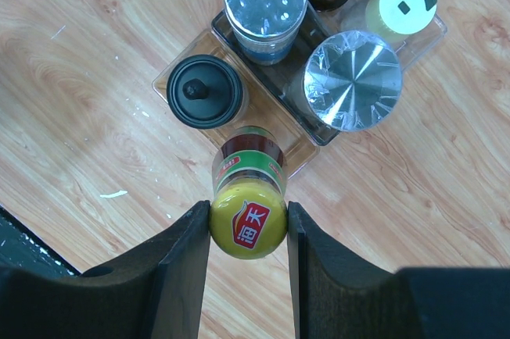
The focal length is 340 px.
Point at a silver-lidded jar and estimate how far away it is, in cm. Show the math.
Position in the image: (264, 1)
Endpoints: (229, 21), (301, 21)
Size in pixels = 301 - 229 = 72 px
Physical size ≈ 4.9 cm
Distance from the camera = focal length * physical size / size in pixels = 340 * 4.9 / 72 = 23.1 cm
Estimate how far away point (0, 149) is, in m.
0.401
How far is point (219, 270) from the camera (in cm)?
42.4
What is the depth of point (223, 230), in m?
0.137
